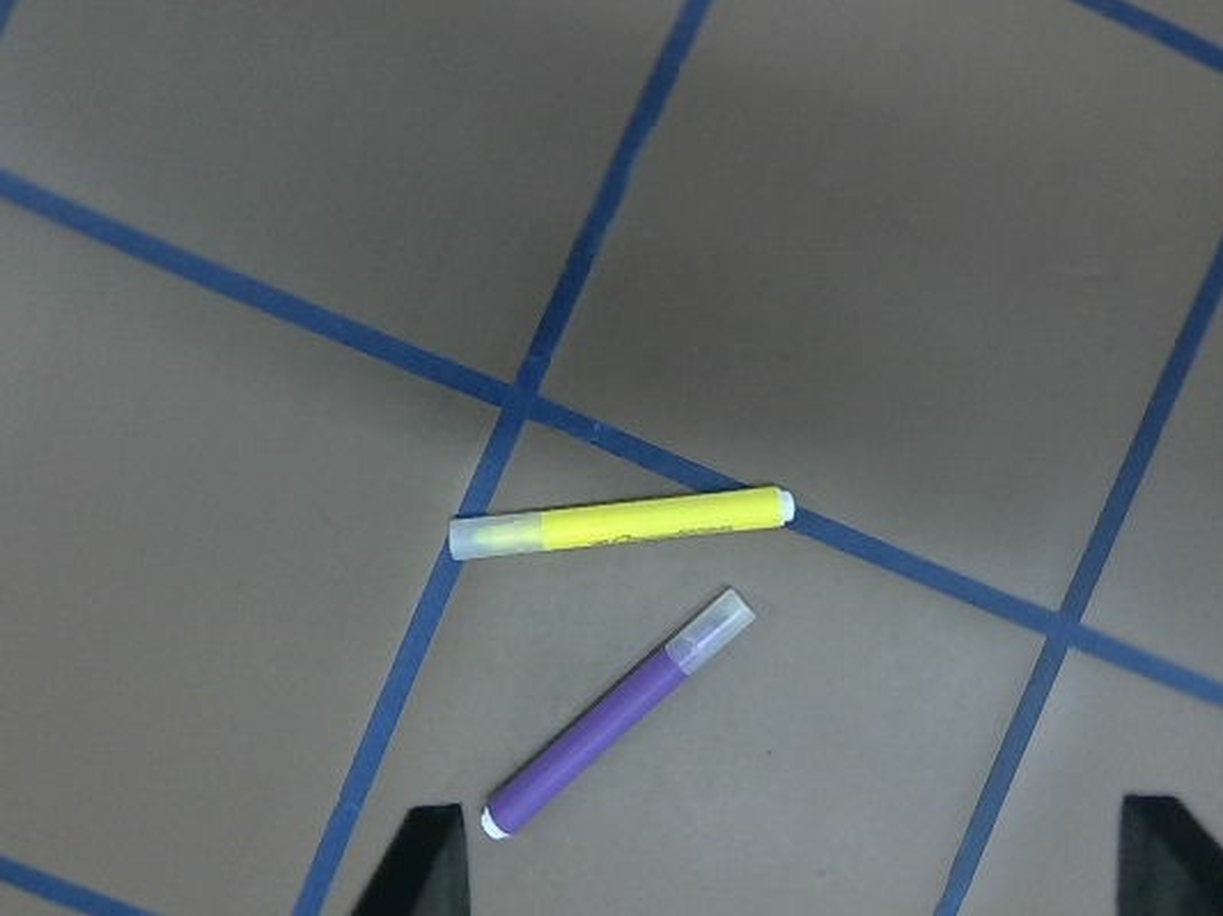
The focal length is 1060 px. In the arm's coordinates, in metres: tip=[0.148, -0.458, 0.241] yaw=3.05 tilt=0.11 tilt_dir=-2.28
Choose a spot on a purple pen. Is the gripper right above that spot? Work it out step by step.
Purple pen: pixel (726, 616)
Where the gripper would land: (694, 586)
Error right in the image ≈ 0.012 m
Error up in the image ≈ -0.011 m
Image right, in the arm's axes = (cos(yaw), sin(yaw)) = (cos(3.05), sin(3.05)) = (-0.996, 0.091)
Image up, in the arm's axes = (-sin(yaw), cos(yaw)) = (-0.091, -0.996)
Move = error right × image right + error up × image up = 0.012 × (-0.996, 0.091) + (-0.011) × (-0.091, -0.996) = (-0.011, 0.012) m
Goal = tip + move = (0.148, -0.458) + (-0.011, 0.012) = (0.137, -0.446) m
Distance to move = √((-0.011)² + 0.012²) = 0.016 m
Lined up (within 0.02 m)? 0.016 < 0.02, so yes
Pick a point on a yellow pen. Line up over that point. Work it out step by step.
Yellow pen: pixel (751, 508)
Where the gripper would land: (694, 586)
Error right in the image ≈ 0.021 m
Error up in the image ≈ 0.030 m
Image right, in the arm's axes = (cos(yaw), sin(yaw)) = (cos(3.05), sin(3.05)) = (-0.996, 0.091)
Image up, in the arm's axes = (-sin(yaw), cos(yaw)) = (-0.091, -0.996)
Move = error right × image right + error up × image up = 0.021 × (-0.996, 0.091) + 0.030 × (-0.091, -0.996) = (-0.024, -0.028) m
Goal = tip + move = (0.148, -0.458) + (-0.024, -0.028) = (0.124, -0.486) m
Distance to move = √((-0.024)² + (-0.028)²) = 0.037 m
Lined up to begin with (within 0.02 m)? 0.037 ≥ 0.02, so no
